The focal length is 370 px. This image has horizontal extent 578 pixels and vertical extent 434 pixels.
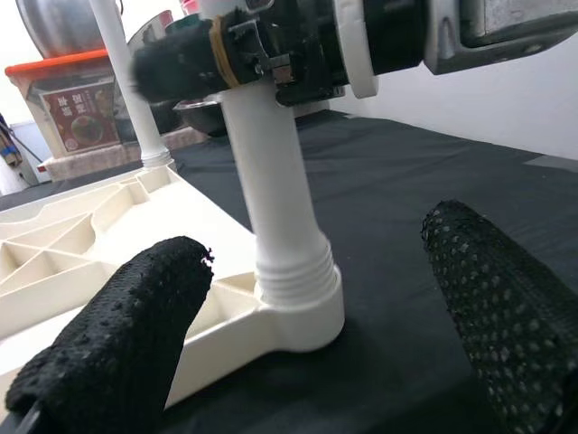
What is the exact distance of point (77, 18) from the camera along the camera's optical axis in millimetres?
1017

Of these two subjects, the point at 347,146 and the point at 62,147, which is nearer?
the point at 347,146

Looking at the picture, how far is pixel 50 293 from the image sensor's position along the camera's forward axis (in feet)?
0.87

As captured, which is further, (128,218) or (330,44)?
(128,218)

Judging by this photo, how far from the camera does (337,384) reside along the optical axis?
18.4 cm

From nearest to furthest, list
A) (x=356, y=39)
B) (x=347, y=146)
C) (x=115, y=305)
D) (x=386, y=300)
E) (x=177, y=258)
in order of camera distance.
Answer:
(x=115, y=305), (x=177, y=258), (x=356, y=39), (x=386, y=300), (x=347, y=146)

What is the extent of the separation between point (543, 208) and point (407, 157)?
207 millimetres

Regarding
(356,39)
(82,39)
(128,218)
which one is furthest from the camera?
(82,39)

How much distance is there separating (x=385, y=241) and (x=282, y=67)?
0.20m

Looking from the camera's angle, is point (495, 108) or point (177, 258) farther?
point (495, 108)

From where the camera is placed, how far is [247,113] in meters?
0.16

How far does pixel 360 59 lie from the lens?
0.430 feet

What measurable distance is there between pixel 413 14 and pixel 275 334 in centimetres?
16.3

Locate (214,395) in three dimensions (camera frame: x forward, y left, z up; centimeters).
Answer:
(19.1, 4.1, -9.6)

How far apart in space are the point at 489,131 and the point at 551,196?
20.5cm

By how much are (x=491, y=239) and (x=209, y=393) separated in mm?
169

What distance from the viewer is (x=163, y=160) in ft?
1.86

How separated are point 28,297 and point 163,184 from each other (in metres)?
0.31

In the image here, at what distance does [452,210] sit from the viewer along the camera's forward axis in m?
0.09

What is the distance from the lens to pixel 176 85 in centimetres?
14.7

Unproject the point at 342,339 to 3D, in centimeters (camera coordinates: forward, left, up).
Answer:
(21.1, -2.9, -7.3)

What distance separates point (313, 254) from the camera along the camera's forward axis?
0.19 meters

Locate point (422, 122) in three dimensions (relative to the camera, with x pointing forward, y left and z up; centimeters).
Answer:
(62.2, -21.8, 15.2)
